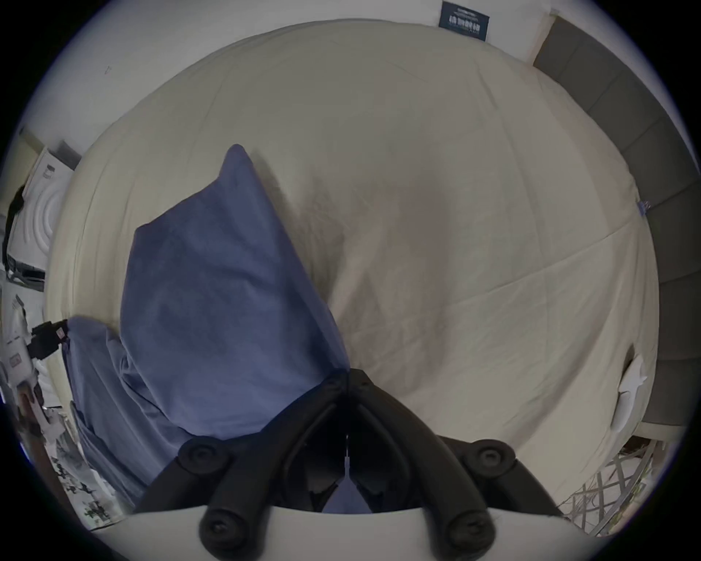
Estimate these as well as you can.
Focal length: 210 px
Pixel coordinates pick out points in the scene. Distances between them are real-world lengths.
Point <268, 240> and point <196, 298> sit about 63 millimetres from each other.
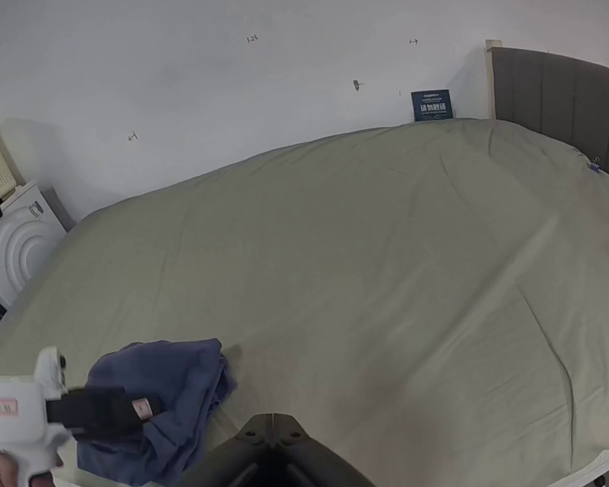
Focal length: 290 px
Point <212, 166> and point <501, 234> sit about 1132 millimetres from each other.
